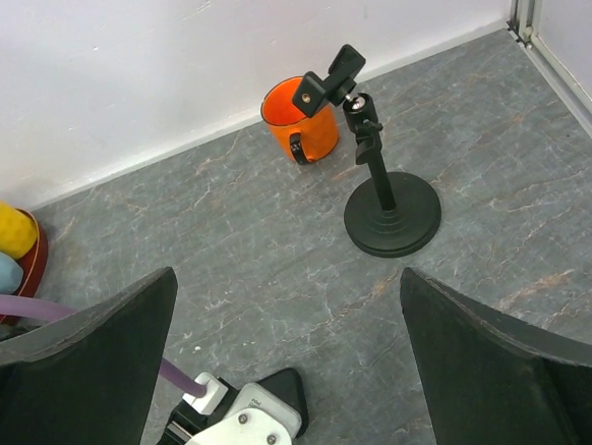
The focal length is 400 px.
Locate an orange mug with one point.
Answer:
(292,119)

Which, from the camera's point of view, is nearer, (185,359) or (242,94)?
(185,359)

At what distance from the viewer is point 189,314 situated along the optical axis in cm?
51.2

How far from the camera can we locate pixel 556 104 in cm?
47.6

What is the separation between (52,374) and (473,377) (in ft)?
0.289

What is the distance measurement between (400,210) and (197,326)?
286mm

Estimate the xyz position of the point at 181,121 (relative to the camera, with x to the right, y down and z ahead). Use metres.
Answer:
(-0.197, -0.173, 0.679)

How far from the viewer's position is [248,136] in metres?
0.643

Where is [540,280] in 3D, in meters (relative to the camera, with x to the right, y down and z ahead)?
(0.238, 0.057, 0.387)

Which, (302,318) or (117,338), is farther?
(302,318)

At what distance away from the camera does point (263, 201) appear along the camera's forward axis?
0.563 m

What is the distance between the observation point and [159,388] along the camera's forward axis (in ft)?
1.555

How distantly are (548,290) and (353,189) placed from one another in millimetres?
243

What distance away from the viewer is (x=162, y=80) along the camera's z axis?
24.08 inches

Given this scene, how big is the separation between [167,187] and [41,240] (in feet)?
0.814

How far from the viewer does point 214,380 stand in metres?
0.231

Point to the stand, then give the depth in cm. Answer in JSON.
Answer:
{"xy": [389, 215], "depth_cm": 45.9}

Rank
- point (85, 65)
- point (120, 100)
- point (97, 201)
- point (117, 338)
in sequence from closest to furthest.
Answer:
1. point (117, 338)
2. point (85, 65)
3. point (120, 100)
4. point (97, 201)

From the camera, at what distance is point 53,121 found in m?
0.648
